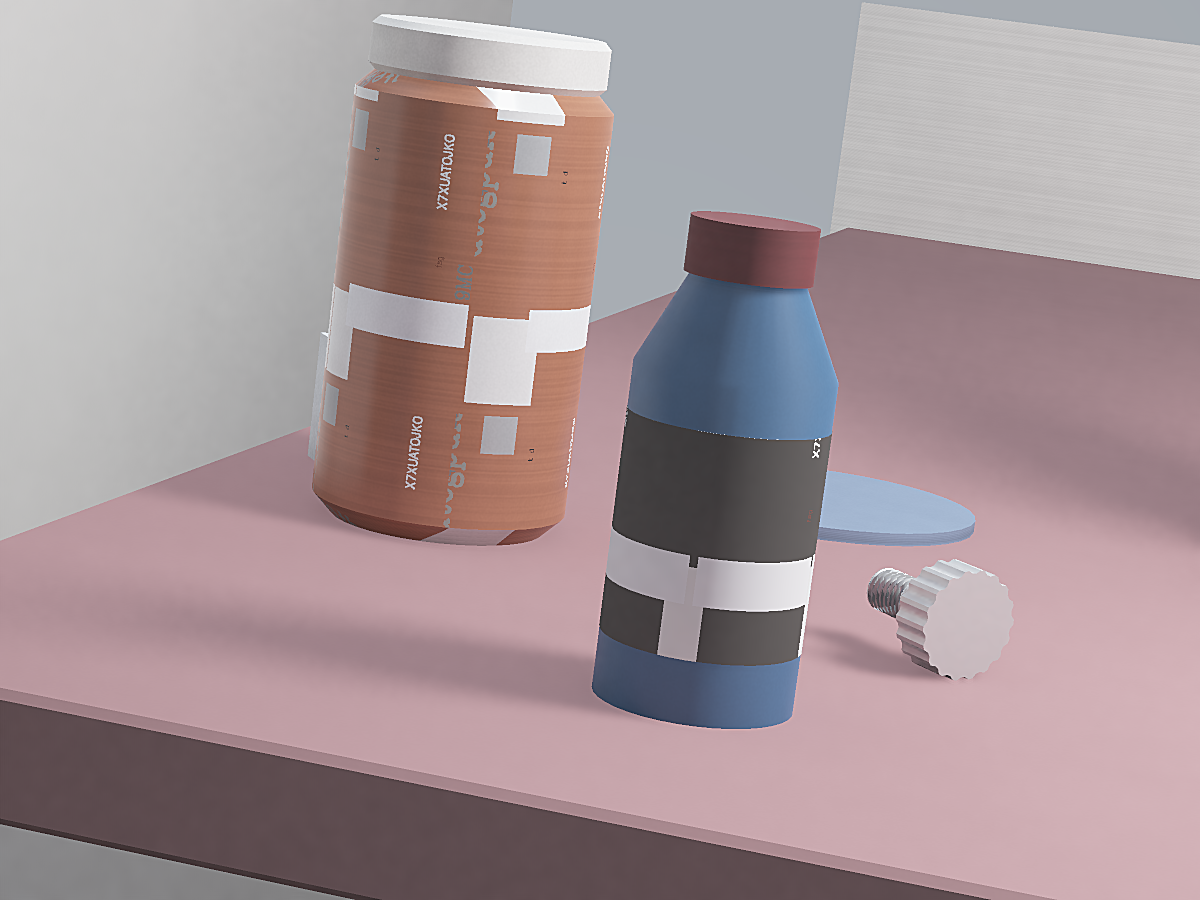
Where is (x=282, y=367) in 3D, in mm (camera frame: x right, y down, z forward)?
(-188, -49, 1676)

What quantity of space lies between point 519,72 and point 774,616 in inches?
7.93

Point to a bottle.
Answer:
(720, 485)

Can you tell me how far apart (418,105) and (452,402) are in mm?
82

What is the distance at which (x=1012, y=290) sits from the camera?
5.473 feet

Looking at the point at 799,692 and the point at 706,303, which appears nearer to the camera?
the point at 706,303

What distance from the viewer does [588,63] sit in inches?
30.88

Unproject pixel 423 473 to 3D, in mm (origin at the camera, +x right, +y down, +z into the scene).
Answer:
(-49, 7, 787)

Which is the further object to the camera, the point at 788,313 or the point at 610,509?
the point at 610,509

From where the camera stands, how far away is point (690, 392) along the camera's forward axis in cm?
63.0

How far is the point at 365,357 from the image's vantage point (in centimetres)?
79.0

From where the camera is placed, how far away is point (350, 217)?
0.795 meters

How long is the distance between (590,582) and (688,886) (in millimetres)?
212

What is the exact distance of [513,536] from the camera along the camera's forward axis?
80.2 cm

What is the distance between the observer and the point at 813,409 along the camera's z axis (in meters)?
0.636

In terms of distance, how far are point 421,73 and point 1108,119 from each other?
3.892ft

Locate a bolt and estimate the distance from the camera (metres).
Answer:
[946, 616], 0.708 metres

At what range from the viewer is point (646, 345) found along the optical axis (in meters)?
0.645

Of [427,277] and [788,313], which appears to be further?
[427,277]
